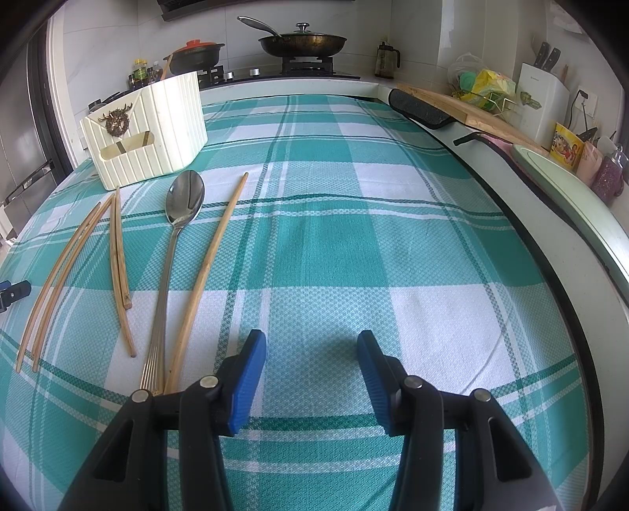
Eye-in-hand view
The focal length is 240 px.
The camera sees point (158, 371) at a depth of 11 cm.
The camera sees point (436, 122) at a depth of 29 cm.
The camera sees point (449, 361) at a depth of 11 cm.
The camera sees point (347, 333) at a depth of 13 cm.
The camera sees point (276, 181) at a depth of 23 cm.
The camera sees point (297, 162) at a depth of 26 cm.
